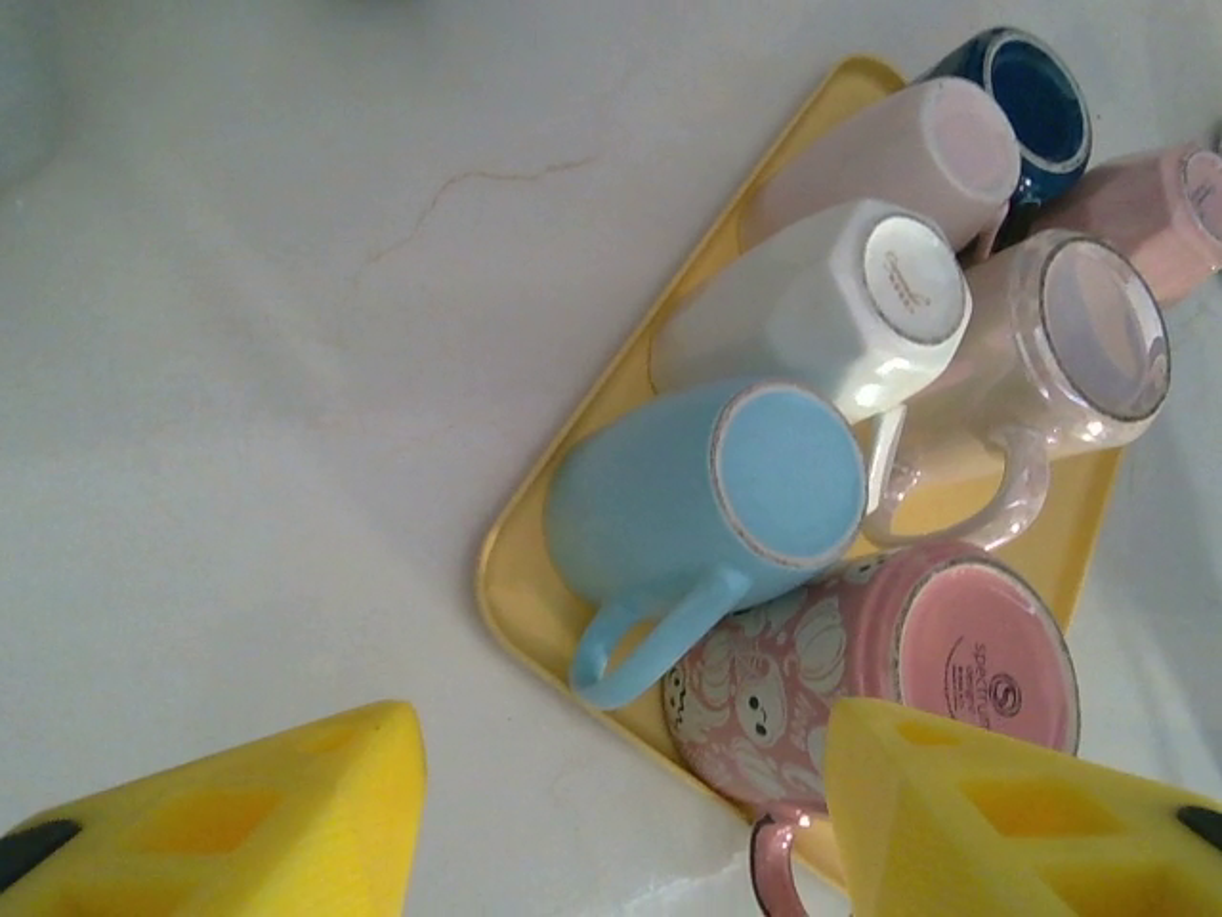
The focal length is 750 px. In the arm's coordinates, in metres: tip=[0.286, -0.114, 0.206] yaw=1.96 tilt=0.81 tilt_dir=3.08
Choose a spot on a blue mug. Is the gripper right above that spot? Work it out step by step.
Blue mug: at (726, 505)
Spot straight below the gripper: (400, 688)
Offset right in the picture ~ 0.070 m
Offset up in the picture ~ 0.050 m
Picture right, in the arm's axes = (cos(yaw), sin(yaw)) = (cos(1.96), sin(1.96)) = (-0.379, 0.925)
Picture up, in the arm's axes = (-sin(yaw), cos(yaw)) = (-0.925, -0.379)
Move = offset right * picture right + offset up * picture up = 0.070 * (-0.379, 0.925) + 0.050 * (-0.925, -0.379) = (-0.073, 0.046) m
Goal = tip + move = (0.286, -0.114) + (-0.073, 0.046) = (0.213, -0.068) m
Distance to move = sqrt((-0.073)**2 + 0.046**2) = 0.086 m
Lined up (within 0.02 m)? 0.086 >= 0.02, so no
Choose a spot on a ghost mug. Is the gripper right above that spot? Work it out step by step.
Ghost mug: at (860, 669)
Spot straight below the gripper: (400, 688)
Offset right in the picture ~ 0.105 m
Offset up in the picture ~ 0.006 m
Picture right, in the arm's axes = (cos(yaw), sin(yaw)) = (cos(1.96), sin(1.96)) = (-0.379, 0.925)
Picture up, in the arm's axes = (-sin(yaw), cos(yaw)) = (-0.925, -0.379)
Move = offset right * picture right + offset up * picture up = 0.105 * (-0.379, 0.925) + 0.006 * (-0.925, -0.379) = (-0.045, 0.095) m
Goal = tip + move = (0.286, -0.114) + (-0.045, 0.095) = (0.241, -0.019) m
Distance to move = sqrt((-0.045)**2 + 0.095**2) = 0.105 m
Lined up (within 0.02 m)? 0.105 >= 0.02, so no
